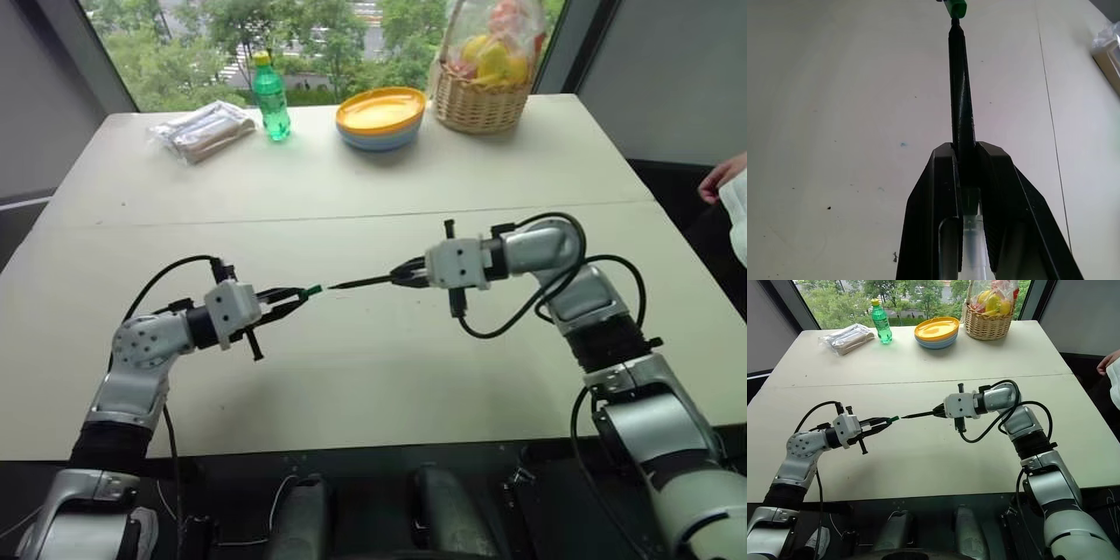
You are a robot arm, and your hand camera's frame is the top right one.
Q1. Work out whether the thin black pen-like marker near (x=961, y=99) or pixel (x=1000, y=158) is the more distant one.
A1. The thin black pen-like marker near (x=961, y=99)

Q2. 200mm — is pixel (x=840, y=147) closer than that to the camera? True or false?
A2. True

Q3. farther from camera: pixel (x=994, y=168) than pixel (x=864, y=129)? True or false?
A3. False

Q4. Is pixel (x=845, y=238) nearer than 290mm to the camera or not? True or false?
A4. True

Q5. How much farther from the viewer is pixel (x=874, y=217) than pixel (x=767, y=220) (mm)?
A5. 28mm

